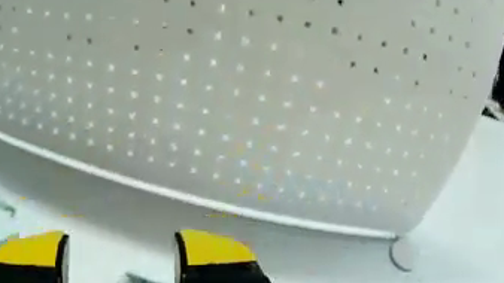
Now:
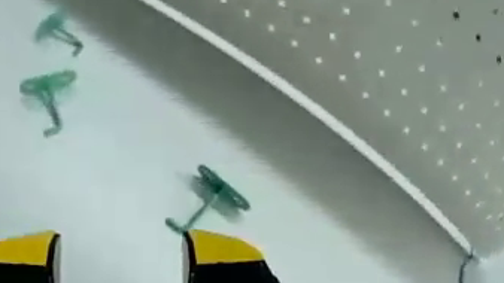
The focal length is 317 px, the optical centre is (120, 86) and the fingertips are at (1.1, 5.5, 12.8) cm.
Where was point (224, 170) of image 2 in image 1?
[145, 271]
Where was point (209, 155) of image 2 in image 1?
[134, 264]
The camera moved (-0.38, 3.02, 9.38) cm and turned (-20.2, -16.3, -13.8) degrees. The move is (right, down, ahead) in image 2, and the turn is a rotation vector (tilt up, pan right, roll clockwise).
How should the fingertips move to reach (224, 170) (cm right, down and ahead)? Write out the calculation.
Match in image 1: (145, 271)
Lens distortion: too large to triangulate
Estimated depth ≈ 20.8 cm
Right of the camera ≈ 7.2 cm
Down from the camera ≈ 5.8 cm
Offset = (right, down, depth) − fingertips = (7.2, 5.8, 20.8) − (1.1, 5.5, 12.8) = (6.1, 0.3, 8.0) cm
Between the fingers? no
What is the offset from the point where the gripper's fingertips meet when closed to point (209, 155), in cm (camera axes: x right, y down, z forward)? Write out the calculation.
Match in image 1: (134, 264)
Lens distortion: too large to triangulate
Estimated depth ≈ 21.5 cm
Right of the camera ≈ 6.3 cm
Down from the camera ≈ 4.9 cm
Offset = (right, down, depth) − fingertips = (6.3, 4.9, 21.5) − (1.1, 5.5, 12.8) = (5.2, -0.6, 8.7) cm
Between the fingers? no
